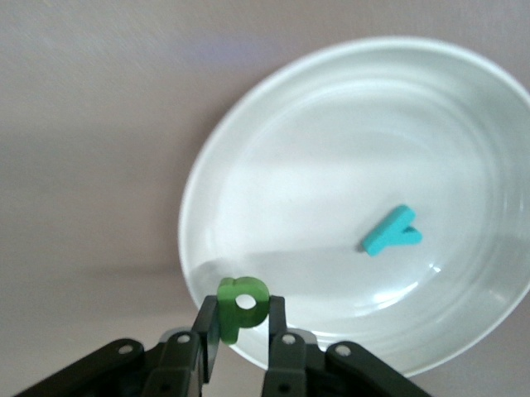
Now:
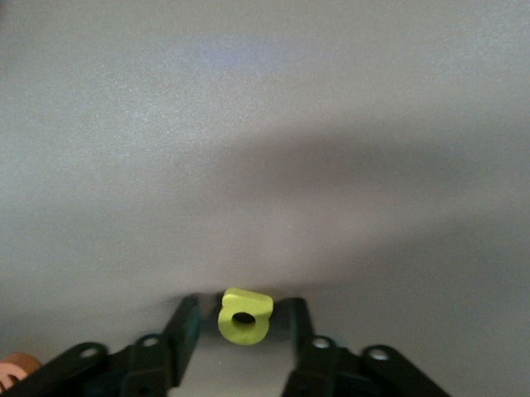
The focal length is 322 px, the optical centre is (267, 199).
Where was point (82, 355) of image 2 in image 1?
on the gripper
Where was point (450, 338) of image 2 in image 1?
out of view
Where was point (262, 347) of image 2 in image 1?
out of view
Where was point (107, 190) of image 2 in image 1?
out of view
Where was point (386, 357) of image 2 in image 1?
on the gripper
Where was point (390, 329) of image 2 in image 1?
out of view
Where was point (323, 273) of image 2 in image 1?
out of view
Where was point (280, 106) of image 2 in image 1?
out of view
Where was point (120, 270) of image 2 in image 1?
out of view
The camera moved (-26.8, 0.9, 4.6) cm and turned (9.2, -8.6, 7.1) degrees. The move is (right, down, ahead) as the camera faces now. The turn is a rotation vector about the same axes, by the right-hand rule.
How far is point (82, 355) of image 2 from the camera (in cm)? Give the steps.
Same point in image 1: it moves with the camera, so can't triangulate
Estimated depth ≈ 10.6 cm
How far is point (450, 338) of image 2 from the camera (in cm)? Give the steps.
Same point in image 1: out of view, so can't triangulate
Estimated depth ≈ 15.4 cm
